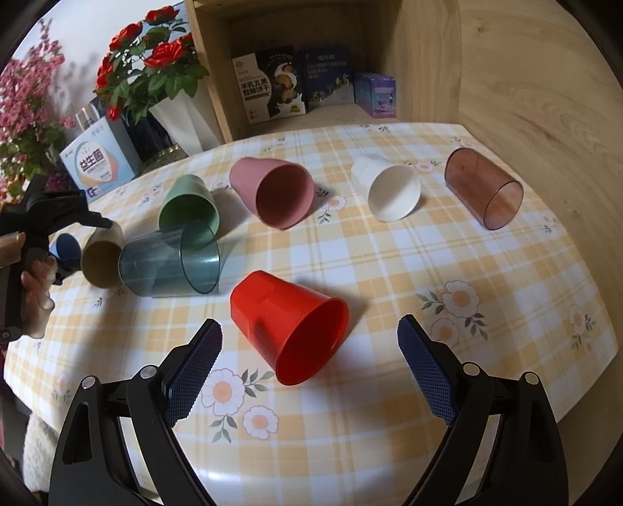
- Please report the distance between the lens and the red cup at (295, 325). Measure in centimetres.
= 12.3
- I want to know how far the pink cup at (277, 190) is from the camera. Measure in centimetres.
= 28.2
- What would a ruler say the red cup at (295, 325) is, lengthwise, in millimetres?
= 81
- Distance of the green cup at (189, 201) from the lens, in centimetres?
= 26.3
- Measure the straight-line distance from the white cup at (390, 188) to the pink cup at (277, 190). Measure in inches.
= 5.2
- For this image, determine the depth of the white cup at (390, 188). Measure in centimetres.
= 25.1
